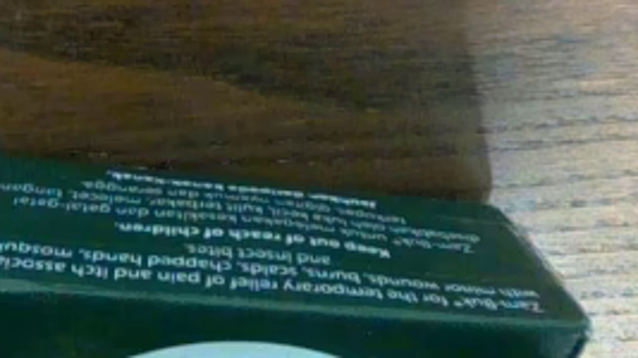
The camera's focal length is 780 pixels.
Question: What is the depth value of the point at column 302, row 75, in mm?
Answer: 86 mm

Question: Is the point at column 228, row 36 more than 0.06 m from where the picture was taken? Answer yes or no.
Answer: yes

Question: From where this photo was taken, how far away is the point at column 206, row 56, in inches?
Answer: 3.3 in

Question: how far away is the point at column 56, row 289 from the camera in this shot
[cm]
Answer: 6.4 cm

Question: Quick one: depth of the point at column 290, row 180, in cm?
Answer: 9.3 cm

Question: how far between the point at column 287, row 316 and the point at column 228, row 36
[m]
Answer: 0.031 m

